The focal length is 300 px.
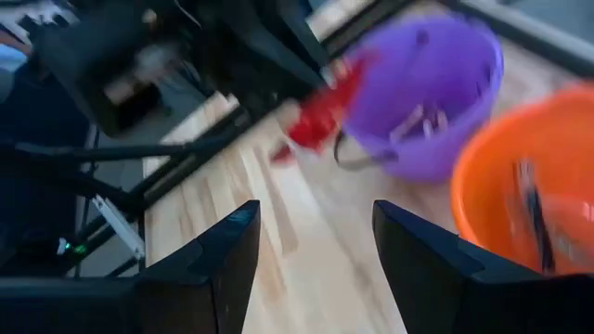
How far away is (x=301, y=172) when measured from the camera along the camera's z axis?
50.5 cm

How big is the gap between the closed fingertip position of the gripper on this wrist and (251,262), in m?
0.032

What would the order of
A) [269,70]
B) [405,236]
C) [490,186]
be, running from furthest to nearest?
[490,186], [269,70], [405,236]

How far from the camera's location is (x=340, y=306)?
0.375 meters

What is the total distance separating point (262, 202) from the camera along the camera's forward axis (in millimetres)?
518

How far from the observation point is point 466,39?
32.2cm

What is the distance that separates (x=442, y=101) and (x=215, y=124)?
0.451m

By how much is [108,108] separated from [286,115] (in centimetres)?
45.7

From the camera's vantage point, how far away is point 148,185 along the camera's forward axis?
687 mm

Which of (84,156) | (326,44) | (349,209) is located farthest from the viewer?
(326,44)

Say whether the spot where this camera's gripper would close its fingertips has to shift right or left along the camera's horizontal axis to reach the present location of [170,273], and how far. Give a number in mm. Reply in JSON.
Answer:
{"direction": "left", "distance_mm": 35}

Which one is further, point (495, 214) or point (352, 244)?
point (352, 244)

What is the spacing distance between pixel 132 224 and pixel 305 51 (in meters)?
0.644

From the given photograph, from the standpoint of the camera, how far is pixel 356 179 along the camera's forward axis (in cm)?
44.5

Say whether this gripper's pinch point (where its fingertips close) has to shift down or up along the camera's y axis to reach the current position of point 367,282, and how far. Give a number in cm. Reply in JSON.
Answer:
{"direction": "down", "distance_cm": 12.7}

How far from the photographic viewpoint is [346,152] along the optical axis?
477mm

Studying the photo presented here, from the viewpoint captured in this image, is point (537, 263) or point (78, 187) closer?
point (537, 263)

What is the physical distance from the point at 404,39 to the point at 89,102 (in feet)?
1.170

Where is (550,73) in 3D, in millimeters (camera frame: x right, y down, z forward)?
(319, -114, 373)

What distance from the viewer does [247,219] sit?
87 mm

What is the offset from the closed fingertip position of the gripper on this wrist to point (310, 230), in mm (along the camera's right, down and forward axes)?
(12, 78, 336)

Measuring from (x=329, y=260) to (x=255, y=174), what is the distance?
0.218 meters

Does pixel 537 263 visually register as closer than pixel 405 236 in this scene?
No

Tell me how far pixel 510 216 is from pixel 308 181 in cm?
27.3

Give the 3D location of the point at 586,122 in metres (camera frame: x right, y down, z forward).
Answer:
(0.230, -0.033, 0.237)

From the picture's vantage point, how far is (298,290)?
412mm

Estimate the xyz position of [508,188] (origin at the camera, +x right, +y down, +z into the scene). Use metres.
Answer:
(0.205, 0.023, 0.288)
